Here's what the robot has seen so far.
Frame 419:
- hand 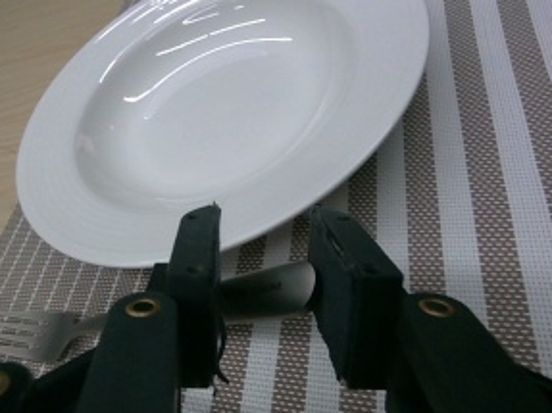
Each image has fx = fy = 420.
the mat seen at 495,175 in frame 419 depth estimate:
16.9 cm.
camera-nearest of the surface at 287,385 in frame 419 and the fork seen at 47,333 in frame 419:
The surface at 287,385 in frame 419.
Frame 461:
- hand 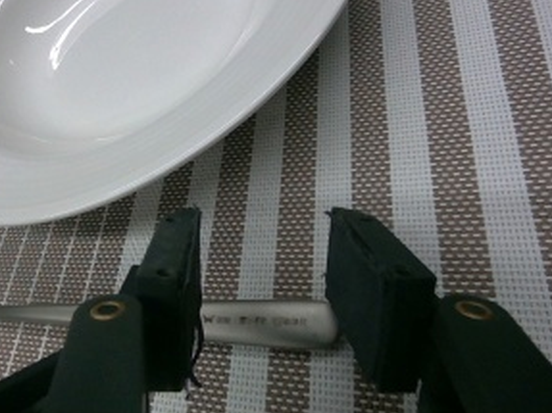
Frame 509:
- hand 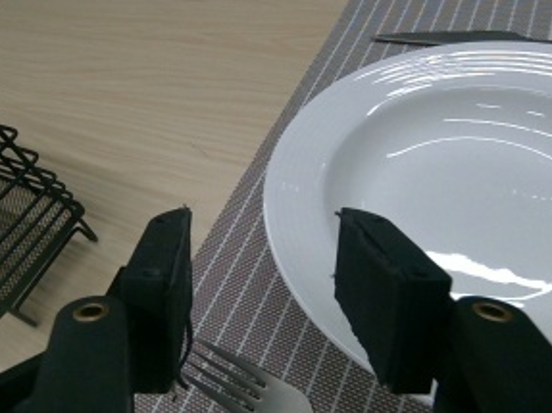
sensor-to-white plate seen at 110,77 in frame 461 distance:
18.3 cm.
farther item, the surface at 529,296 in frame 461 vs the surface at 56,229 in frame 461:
The surface at 56,229 in frame 461.
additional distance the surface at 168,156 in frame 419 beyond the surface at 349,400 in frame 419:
8.6 cm.
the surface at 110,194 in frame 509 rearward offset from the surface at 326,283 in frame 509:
9.7 cm.
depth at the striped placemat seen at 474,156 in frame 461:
12.7 cm.
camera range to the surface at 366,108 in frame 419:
16.5 cm.
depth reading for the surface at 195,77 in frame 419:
25.4 cm.
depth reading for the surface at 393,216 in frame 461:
12.6 cm.
